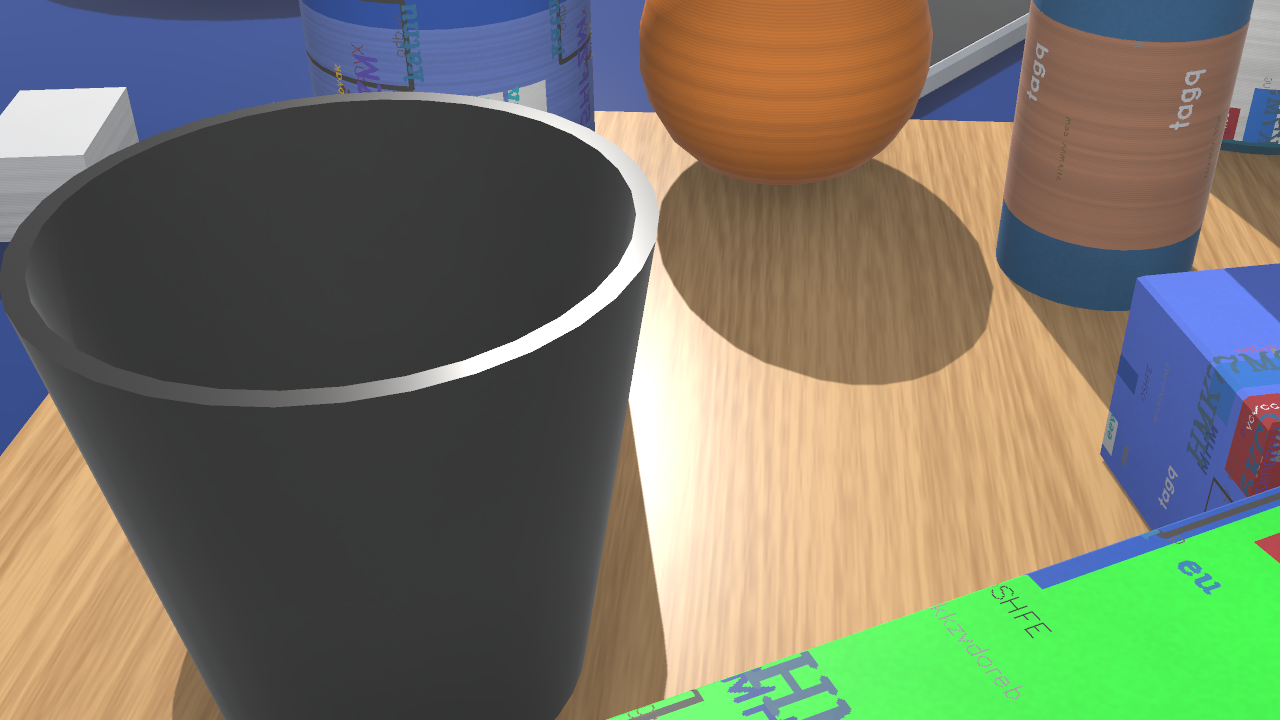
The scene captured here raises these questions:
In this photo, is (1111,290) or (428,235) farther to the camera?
(1111,290)

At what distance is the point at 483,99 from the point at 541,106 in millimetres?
104

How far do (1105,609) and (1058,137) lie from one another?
0.18 m

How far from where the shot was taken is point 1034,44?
0.952ft

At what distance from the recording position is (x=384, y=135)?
8.49 inches

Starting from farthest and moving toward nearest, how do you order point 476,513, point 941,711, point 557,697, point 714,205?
1. point 714,205
2. point 557,697
3. point 476,513
4. point 941,711

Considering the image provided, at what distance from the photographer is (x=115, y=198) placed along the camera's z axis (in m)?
0.20

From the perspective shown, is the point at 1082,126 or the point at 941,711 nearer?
the point at 941,711

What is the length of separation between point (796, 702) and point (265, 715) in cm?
9.5

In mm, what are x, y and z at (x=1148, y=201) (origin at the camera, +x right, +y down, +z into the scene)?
(104, -32, 290)

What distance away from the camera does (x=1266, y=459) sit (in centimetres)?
20.8

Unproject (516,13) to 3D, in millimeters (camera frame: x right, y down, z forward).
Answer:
(-26, -73, 300)

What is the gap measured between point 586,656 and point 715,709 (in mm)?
101

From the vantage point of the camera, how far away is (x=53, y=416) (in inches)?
10.98

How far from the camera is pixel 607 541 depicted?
0.24 m

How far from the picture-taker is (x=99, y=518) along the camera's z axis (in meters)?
0.25

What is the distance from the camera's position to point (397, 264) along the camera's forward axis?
0.22m

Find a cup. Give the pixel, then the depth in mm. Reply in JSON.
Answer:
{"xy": [368, 487], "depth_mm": 158}
